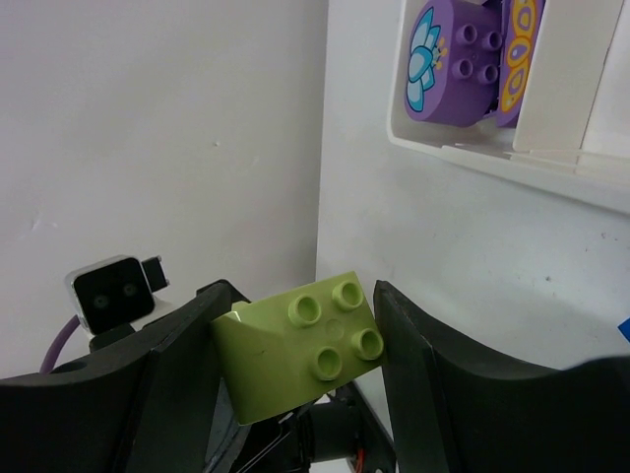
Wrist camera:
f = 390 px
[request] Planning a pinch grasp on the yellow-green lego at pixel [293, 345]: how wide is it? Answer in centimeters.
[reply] 3.2 cm
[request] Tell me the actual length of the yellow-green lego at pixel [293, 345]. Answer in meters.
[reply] 0.049 m
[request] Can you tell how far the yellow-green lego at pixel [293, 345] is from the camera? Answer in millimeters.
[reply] 116 mm
